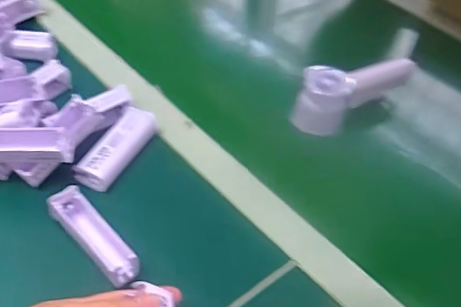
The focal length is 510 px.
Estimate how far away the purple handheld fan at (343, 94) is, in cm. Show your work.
Edges: (290, 119), (414, 63)
Actual size ≈ 15.7 cm
Apparent size = √((414 − 290)² + (119 − 63)²) = 136 px
Distance from the camera = focal length × actual size / apparent size = 510 × 15.7 / 136 = 58.9 cm
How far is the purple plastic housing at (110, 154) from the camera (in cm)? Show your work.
Edges: (149, 112), (83, 185)
Actual size ≈ 10.2 cm
Apparent size = √((149 − 83)² + (185 − 112)²) = 98 px
Distance from the camera = focal length × actual size / apparent size = 510 × 10.2 / 98 = 53.1 cm
